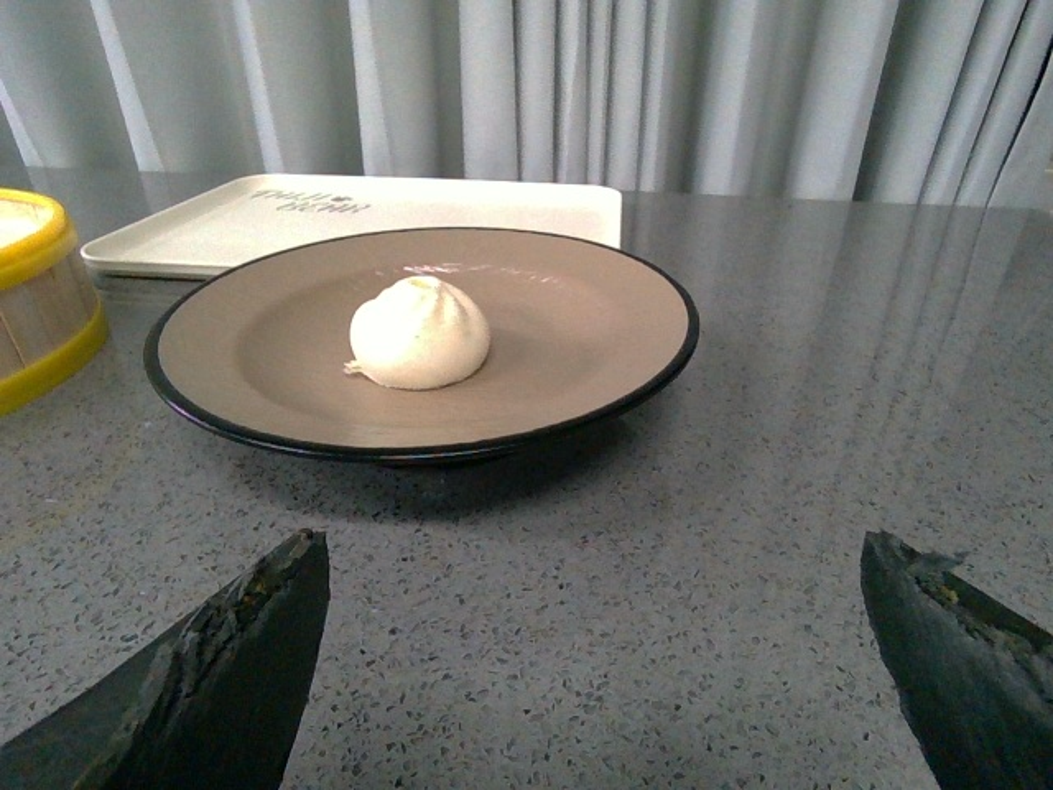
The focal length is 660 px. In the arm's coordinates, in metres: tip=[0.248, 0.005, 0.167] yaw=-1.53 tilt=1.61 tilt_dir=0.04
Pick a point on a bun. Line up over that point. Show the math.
Bun: at (422, 333)
Where the gripper would land: below the picture
Offset right in the picture ≈ -0.051 m
Offset up in the picture ≈ 0.168 m
Picture right, in the arm's axes = (cos(yaw), sin(yaw)) = (cos(-1.53), sin(-1.53)) = (0.041, -0.999)
Picture up, in the arm's axes = (-sin(yaw), cos(yaw)) = (0.999, 0.041)
Move = offset right * picture right + offset up * picture up = -0.051 * (0.041, -0.999) + 0.168 * (0.999, 0.041) = (0.166, 0.058) m
New position = tip + move = (0.248, 0.005) + (0.166, 0.058) = (0.414, 0.063) m
Length of the move = sqrt(0.166^2 + 0.058^2) = 0.176 m
Lined up before moving (within 0.02 m)? 0.176 >= 0.02, so no
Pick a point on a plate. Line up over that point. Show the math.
Plate: at (542, 311)
Where the gripper would land: below the picture
Offset right in the picture ≈ -0.002 m
Offset up in the picture ≈ 0.234 m
Picture right, in the arm's axes = (cos(yaw), sin(yaw)) = (cos(-1.53), sin(-1.53)) = (0.041, -0.999)
Picture up, in the arm's axes = (-sin(yaw), cos(yaw)) = (0.999, 0.041)
Move = offset right * picture right + offset up * picture up = -0.002 * (0.041, -0.999) + 0.234 * (0.999, 0.041) = (0.234, 0.012) m
New position = tip + move = (0.248, 0.005) + (0.234, 0.012) = (0.482, 0.017) m
Length of the move = sqrt(0.234^2 + 0.012^2) = 0.234 m
Lined up before moving (within 0.02 m)? 0.234 >= 0.02, so no
